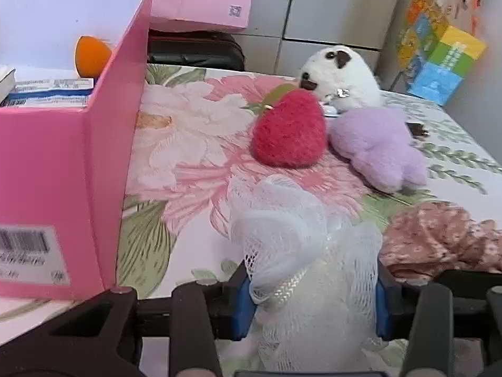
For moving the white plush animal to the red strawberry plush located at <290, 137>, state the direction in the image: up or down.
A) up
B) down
B) down
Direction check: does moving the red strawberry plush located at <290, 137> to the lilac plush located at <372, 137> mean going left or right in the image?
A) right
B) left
A) right
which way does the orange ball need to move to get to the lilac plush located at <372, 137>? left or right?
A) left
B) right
B) right
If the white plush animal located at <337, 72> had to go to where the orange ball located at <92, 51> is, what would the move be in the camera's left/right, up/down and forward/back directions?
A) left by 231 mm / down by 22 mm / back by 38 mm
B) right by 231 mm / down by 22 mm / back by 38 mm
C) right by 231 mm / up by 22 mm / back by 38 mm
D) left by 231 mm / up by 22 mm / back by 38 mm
D) left by 231 mm / up by 22 mm / back by 38 mm
